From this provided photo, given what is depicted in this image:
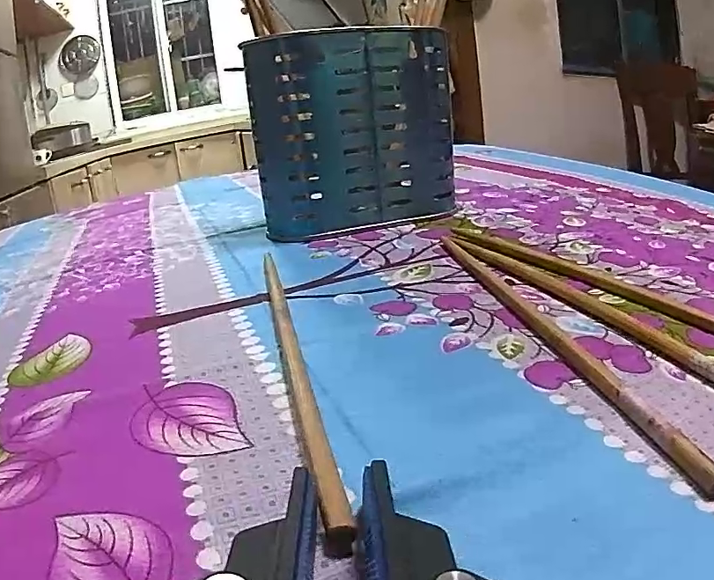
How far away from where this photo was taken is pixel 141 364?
217mm

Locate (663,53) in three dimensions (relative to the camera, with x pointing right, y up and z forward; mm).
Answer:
(1376, 1095, 1997)

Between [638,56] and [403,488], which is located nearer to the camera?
[403,488]

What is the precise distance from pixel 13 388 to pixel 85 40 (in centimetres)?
365.5

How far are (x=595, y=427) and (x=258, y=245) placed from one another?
0.915ft

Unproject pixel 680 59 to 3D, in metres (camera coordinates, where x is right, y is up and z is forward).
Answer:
(1.492, 1.100, 2.027)

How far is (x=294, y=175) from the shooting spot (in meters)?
0.359

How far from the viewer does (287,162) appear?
35.7 cm

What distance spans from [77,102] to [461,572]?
3.763m

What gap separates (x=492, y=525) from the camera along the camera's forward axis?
0.118 meters

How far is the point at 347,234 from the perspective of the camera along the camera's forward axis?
0.377m

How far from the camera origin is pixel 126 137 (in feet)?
10.100

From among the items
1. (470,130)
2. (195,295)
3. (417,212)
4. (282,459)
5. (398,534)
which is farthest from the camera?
(470,130)

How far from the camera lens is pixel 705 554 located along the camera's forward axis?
0.096 meters

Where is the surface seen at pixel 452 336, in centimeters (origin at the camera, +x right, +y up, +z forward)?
(3.8, -1.8, 21.5)

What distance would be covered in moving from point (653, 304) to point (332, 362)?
0.486ft

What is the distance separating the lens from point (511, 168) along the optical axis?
0.620 m

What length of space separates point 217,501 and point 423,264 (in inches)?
7.76

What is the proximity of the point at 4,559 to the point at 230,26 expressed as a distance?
385.1 cm

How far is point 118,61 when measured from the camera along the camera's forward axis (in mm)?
3232

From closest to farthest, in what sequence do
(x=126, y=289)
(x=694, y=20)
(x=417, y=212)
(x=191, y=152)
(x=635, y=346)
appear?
(x=635, y=346), (x=126, y=289), (x=417, y=212), (x=694, y=20), (x=191, y=152)

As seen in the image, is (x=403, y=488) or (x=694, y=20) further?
(x=694, y=20)

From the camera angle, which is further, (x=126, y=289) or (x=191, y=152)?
(x=191, y=152)
